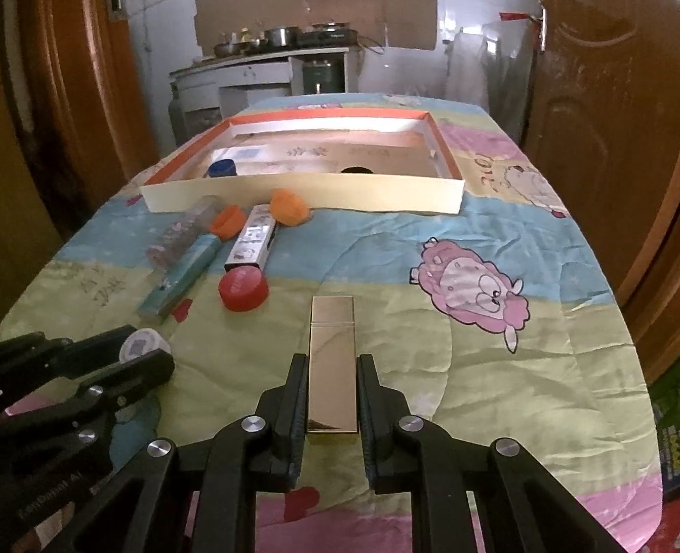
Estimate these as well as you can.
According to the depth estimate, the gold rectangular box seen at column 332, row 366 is 4.3 in from the camera.
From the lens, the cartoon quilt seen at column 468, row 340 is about 6.2 in away.
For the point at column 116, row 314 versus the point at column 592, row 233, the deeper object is the point at column 592, row 233.
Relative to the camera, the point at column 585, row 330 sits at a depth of 6.0 in.
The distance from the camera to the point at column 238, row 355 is 6.2 in.
